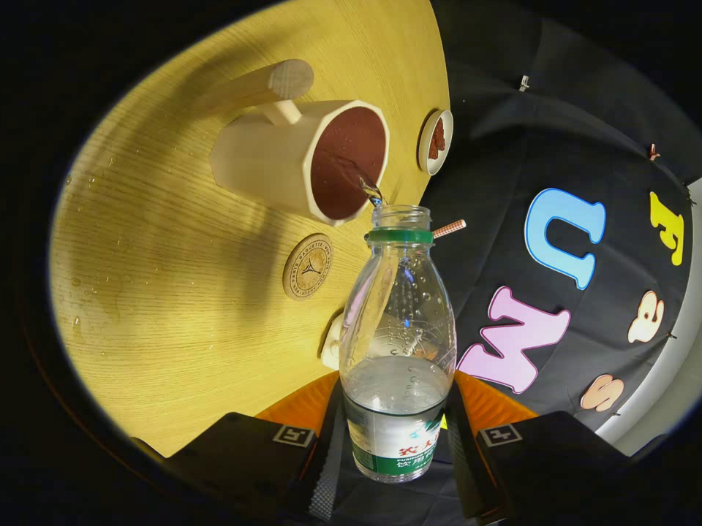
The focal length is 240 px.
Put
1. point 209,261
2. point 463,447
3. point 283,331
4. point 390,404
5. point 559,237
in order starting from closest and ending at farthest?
point 463,447 < point 390,404 < point 209,261 < point 283,331 < point 559,237

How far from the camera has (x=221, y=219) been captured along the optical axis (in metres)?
0.20

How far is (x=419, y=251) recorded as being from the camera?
0.10m

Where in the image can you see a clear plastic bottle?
(396, 344)

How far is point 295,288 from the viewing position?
310 mm

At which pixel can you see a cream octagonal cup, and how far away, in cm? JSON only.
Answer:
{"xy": [306, 158], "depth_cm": 10.7}

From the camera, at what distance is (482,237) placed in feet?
2.04

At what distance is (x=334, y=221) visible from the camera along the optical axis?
0.489 ft

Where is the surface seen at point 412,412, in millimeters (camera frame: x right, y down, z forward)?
(25, 80, 89)

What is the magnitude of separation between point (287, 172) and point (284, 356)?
0.30m

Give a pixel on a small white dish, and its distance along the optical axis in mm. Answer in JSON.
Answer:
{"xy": [435, 141], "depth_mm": 522}

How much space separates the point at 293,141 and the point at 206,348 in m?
0.24

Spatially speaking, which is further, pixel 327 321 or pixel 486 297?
pixel 486 297

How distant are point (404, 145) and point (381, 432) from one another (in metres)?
0.54

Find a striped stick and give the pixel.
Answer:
(448, 229)

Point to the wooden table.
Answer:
(166, 307)

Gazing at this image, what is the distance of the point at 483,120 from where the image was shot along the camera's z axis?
646 millimetres

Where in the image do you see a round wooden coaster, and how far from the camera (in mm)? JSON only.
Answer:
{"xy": [307, 266], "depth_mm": 321}

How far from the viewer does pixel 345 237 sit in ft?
1.27

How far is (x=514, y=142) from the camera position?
1.972 ft

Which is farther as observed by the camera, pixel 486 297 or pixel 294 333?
pixel 486 297

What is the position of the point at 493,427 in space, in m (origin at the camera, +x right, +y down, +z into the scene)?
(0.052, 0.076, 0.061)

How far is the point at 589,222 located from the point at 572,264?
189 millimetres
